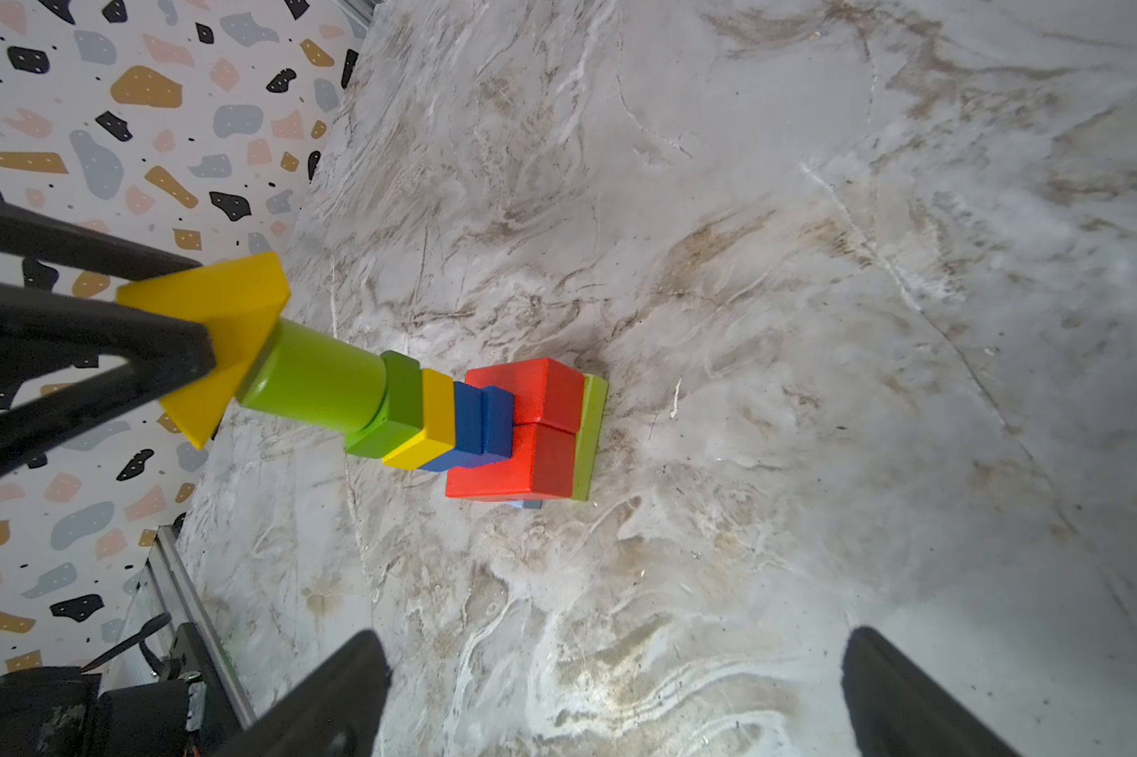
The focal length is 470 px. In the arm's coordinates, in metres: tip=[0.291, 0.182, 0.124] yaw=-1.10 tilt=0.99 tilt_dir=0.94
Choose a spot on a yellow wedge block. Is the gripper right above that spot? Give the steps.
Yellow wedge block: pixel (237, 297)
Going straight down, the gripper lands at: (774, 619)
Error right in the picture ≈ -0.095 m
Error up in the picture ≈ 0.084 m
Picture right, in the arm's axes = (cos(yaw), sin(yaw)) = (cos(-1.10), sin(-1.10)) = (0.454, -0.891)
Picture up, in the arm's axes = (-sin(yaw), cos(yaw)) = (0.891, 0.454)
Move = error right × picture right + error up × picture up = -0.095 × (0.454, -0.891) + 0.084 × (0.891, 0.454) = (0.032, 0.123) m
Target = tip + move = (0.291, 0.182) + (0.032, 0.123) = (0.323, 0.305) m
Distance to move = √(0.032² + 0.123²) = 0.127 m
Lined up (within 0.02 m)? 0.127 ≥ 0.02, so no
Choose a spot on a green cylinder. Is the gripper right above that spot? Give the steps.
Green cylinder: pixel (321, 381)
Going straight down, the gripper lands at: (774, 619)
Error right in the picture ≈ -0.101 m
Error up in the picture ≈ 0.072 m
Picture right, in the arm's axes = (cos(yaw), sin(yaw)) = (cos(-1.10), sin(-1.10)) = (0.454, -0.891)
Picture up, in the arm's axes = (-sin(yaw), cos(yaw)) = (0.891, 0.454)
Move = error right × picture right + error up × picture up = -0.101 × (0.454, -0.891) + 0.072 × (0.891, 0.454) = (0.018, 0.123) m
Target = tip + move = (0.291, 0.182) + (0.018, 0.123) = (0.309, 0.305) m
Distance to move = √(0.018² + 0.123²) = 0.124 m
Lined up (within 0.02 m)? 0.124 ≥ 0.02, so no
